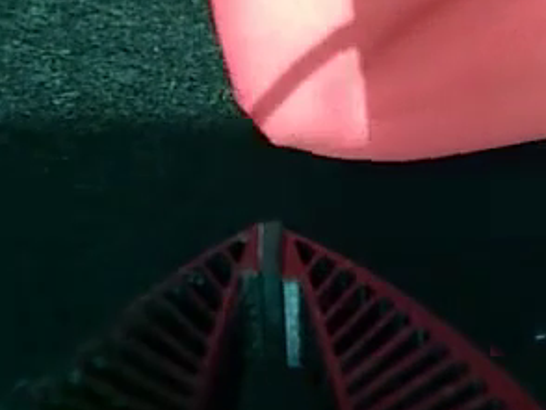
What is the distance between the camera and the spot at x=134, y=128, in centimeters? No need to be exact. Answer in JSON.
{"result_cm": 19}
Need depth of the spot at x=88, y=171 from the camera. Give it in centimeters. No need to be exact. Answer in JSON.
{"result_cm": 19}
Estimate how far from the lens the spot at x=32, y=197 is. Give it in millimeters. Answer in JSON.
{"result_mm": 198}
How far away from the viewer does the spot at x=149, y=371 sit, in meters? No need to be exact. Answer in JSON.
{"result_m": 0.10}
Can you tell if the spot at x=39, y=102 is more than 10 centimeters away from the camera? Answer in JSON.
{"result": true}
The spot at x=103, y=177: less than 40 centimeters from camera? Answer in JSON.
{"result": true}
